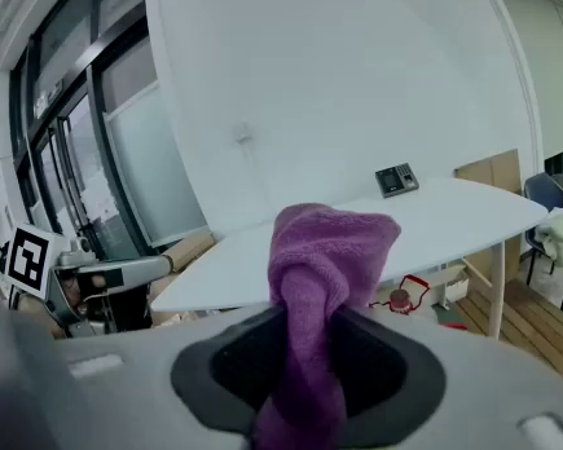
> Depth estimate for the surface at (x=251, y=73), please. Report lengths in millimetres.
Approximately 834 mm.
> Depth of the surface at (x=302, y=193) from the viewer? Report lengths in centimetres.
Roughly 100.3 cm from the viewpoint.
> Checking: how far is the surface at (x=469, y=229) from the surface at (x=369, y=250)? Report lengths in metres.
The distance is about 0.440 m.
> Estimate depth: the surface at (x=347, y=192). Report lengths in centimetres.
The camera is 97.1 cm from the surface at (x=347, y=192).
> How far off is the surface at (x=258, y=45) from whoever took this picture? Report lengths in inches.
Maybe 30.7 in.
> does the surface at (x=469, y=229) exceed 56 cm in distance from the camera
No.
